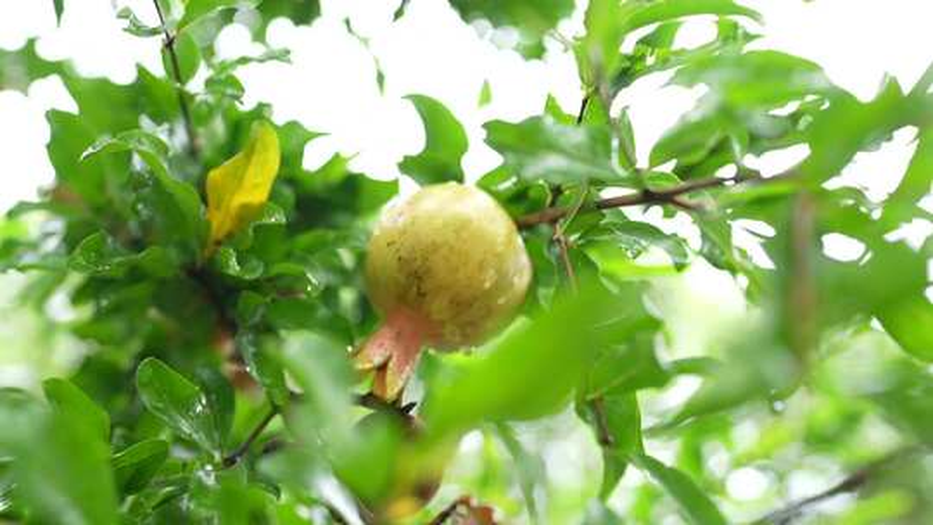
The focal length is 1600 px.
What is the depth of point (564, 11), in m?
0.634
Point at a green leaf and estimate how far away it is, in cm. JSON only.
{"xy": [520, 368], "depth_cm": 37.7}
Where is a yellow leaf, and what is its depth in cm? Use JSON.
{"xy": [242, 185], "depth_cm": 59.8}
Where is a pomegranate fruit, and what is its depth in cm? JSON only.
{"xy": [439, 278], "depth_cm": 60.4}
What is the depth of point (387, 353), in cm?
60.8
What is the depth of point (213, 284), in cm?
65.0
